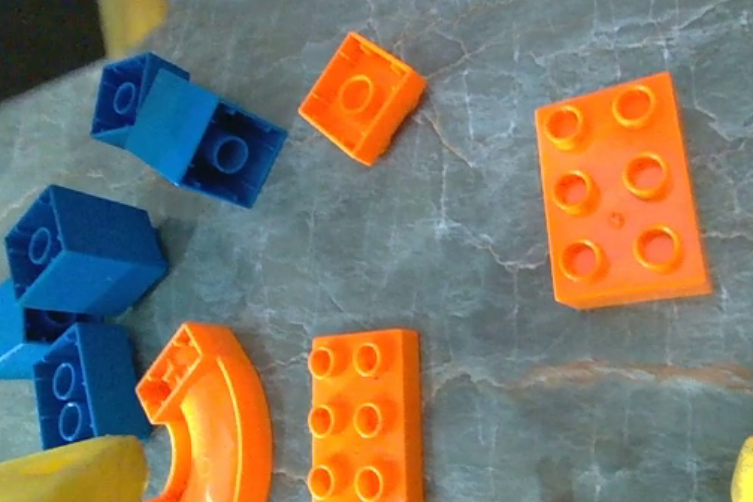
Relative to the gripper's current aim, how far over and up or down is the six-stud plate at (620,209) in inches? Use signs: + is left and up. Answer: -1.5, +1.0
What direction, left or right, puts the gripper in line with the eight-stud brick at (363,451)? Answer: left
Estimate how much forward motion is left before the fingertips draw even with the six-stud plate at (620,209). Give it in inches. Answer: 1.9
How much farther forward along the tool axis is the eight-stud brick at (363,451) than the fingertips in inches? Answer: 1.9
